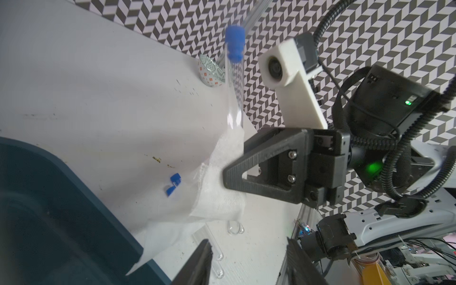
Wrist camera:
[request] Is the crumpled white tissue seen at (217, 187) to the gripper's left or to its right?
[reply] The crumpled white tissue seen at (217, 187) is positioned to the gripper's left.
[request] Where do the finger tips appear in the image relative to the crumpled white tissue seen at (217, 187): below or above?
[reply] In the image, the finger tips are below the crumpled white tissue seen at (217, 187).
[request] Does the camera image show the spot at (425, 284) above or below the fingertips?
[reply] The spot at (425, 284) appears below the fingertips in the camera image.
